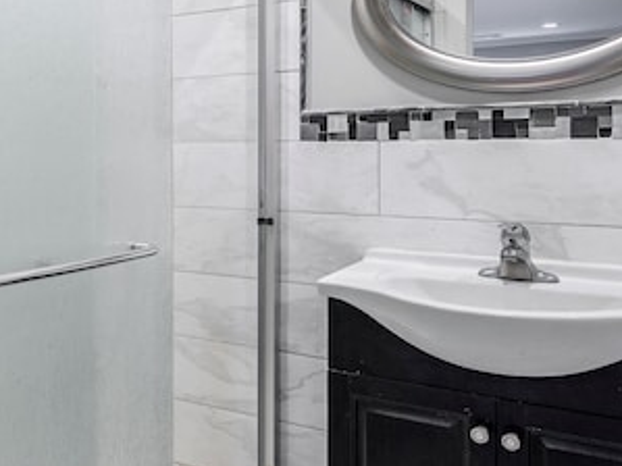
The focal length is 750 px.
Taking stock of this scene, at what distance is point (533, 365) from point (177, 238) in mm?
999

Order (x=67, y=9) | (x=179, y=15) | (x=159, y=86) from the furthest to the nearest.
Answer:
(x=179, y=15) > (x=159, y=86) > (x=67, y=9)

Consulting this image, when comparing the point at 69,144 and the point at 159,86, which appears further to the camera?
the point at 159,86

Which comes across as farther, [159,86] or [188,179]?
[188,179]

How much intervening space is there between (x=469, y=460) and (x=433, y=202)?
62 centimetres

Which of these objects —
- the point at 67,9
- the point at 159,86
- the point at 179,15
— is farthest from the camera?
the point at 179,15

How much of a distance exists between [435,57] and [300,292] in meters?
0.70

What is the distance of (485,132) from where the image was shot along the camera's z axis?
1799 mm

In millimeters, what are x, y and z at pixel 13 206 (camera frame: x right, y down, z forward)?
(-493, -43, 1183)

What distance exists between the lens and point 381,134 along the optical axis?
189cm

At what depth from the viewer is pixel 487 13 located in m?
1.78

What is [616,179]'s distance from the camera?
1.70 metres

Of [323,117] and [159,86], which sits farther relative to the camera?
[323,117]

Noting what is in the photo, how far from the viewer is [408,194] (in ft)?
6.16

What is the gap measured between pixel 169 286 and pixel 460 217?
71 cm

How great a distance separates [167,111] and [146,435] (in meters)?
0.70

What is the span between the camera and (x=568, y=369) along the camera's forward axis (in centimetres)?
139

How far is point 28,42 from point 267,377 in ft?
3.83

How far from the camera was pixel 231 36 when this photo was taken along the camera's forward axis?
2001 millimetres

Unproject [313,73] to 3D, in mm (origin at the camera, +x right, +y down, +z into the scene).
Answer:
(1, -420, 1964)

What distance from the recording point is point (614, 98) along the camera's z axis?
1684mm

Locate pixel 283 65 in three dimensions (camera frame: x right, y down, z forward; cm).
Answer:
(-8, -45, 200)

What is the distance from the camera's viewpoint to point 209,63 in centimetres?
200
